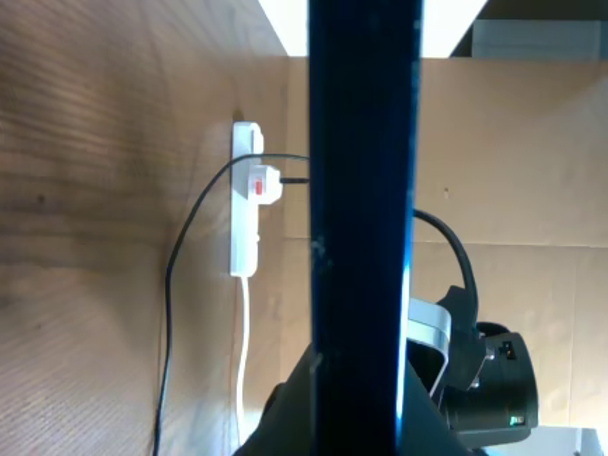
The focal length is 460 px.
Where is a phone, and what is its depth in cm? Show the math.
Pixel: (362, 192)
Edges: (310, 204), (412, 204)
Size in the image = 412 - 310 = 102 px
Actual size ~ 1.2 cm
Depth = focal length * actual size / size in the image = 460 * 1.2 / 102 = 5.4 cm
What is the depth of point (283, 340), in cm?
104.2
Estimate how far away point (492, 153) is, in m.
0.983
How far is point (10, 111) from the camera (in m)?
0.217
